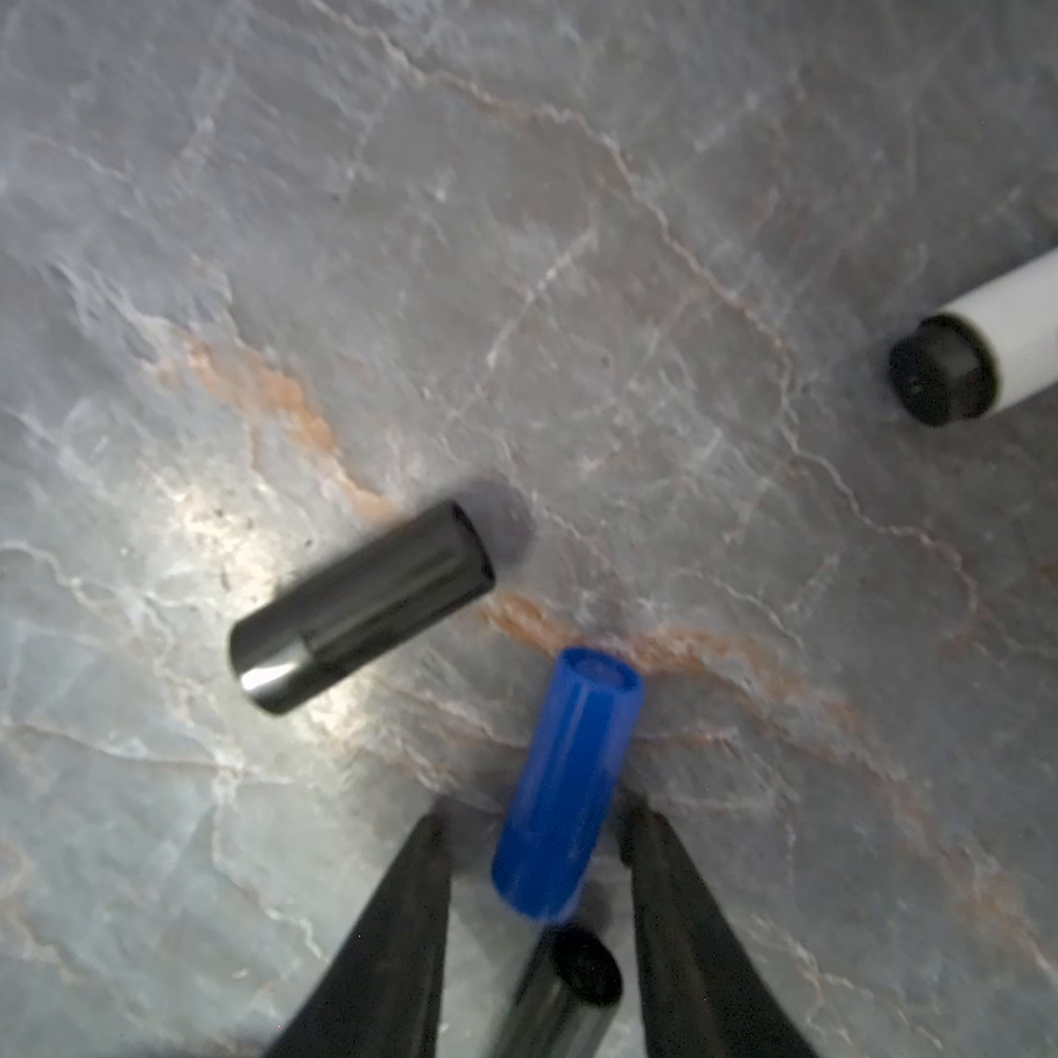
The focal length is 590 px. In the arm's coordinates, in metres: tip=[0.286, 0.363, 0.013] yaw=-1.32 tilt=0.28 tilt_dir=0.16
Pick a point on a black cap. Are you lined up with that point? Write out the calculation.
Black cap: pixel (562, 994)
Where the gripper would land: (532, 848)
Error right in the image ~ 0.004 m
Error up in the image ~ -0.019 m
Image right, in the arm's axes = (cos(yaw), sin(yaw)) = (cos(-1.32), sin(-1.32)) = (0.248, -0.969)
Image up, in the arm's axes = (-sin(yaw), cos(yaw)) = (0.969, 0.248)
Move = error right * image right + error up * image up = 0.004 * (0.248, -0.969) + (-0.019) * (0.969, 0.248) = (-0.017, -0.009) m
Goal = tip + move = (0.286, 0.363) + (-0.017, -0.009) = (0.269, 0.354) m
Length of the move = sqrt((-0.017)**2 + (-0.009)**2) = 0.019 m
Lined up (within 0.02 m)? 0.019 < 0.02, so yes
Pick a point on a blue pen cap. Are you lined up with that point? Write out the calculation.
Blue pen cap: pixel (567, 778)
Where the gripper would land: (532, 848)
Error right in the image ~ 0.005 m
Error up in the image ~ 0.015 m
Image right, in the arm's axes = (cos(yaw), sin(yaw)) = (cos(-1.32), sin(-1.32)) = (0.248, -0.969)
Image up, in the arm's axes = (-sin(yaw), cos(yaw)) = (0.969, 0.248)
Move = error right * image right + error up * image up = 0.005 * (0.248, -0.969) + 0.015 * (0.969, 0.248) = (0.016, -0.001) m
Goal = tip + move = (0.286, 0.363) + (0.016, -0.001) = (0.302, 0.362) m
Length of the move = sqrt(0.016**2 + (-0.001)**2) = 0.016 m
Lined up (within 0.02 m)? 0.016 < 0.02, so yes
